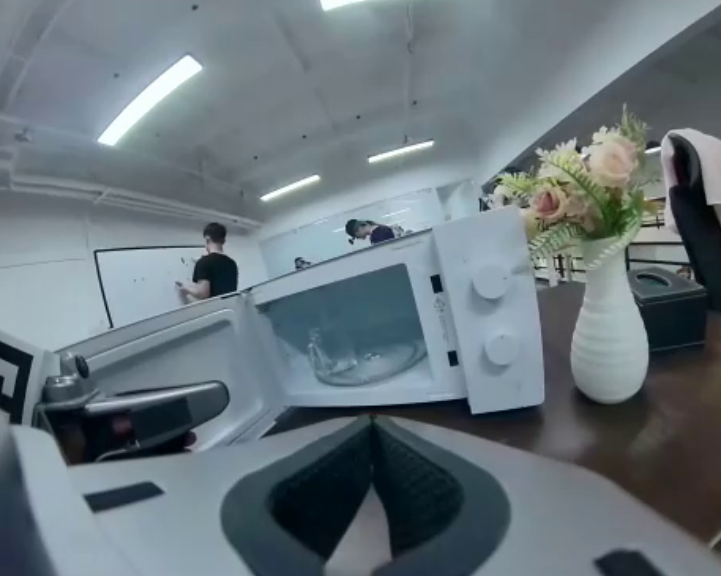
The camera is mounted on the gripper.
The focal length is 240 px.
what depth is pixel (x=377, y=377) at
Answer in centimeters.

approximately 38.6 cm

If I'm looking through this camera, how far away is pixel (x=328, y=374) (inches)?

approximately 17.1 in

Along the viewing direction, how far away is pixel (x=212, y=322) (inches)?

approximately 13.4 in

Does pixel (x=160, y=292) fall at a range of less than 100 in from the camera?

yep

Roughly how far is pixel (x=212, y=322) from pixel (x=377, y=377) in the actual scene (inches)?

approximately 11.2 in

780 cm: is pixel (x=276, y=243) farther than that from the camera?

nope

